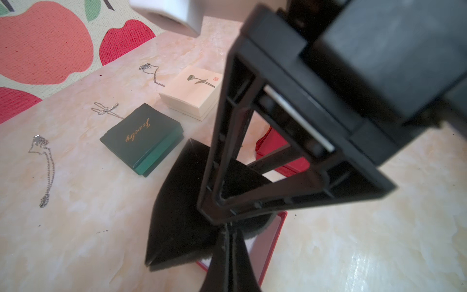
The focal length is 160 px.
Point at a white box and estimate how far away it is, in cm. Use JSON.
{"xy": [190, 94], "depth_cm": 27.5}
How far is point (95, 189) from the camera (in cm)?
23.1
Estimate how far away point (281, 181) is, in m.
0.070
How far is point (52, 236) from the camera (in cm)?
20.1
